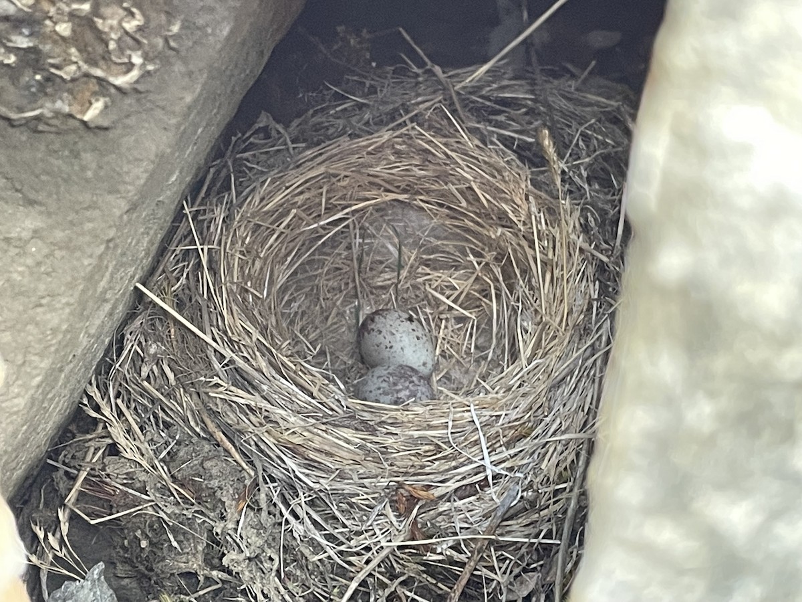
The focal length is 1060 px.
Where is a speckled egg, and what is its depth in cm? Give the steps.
Pixel: (393, 385)
Edges: (354, 385), (430, 385)
Size in the image = 430 - 354 = 76 px
True size ≈ 2.0 cm
Distance = focal length × true size / size in the image = 1060 × 2.0 / 76 = 27.9 cm
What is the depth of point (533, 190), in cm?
27.5
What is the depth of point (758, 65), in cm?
15.2
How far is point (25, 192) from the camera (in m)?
0.214
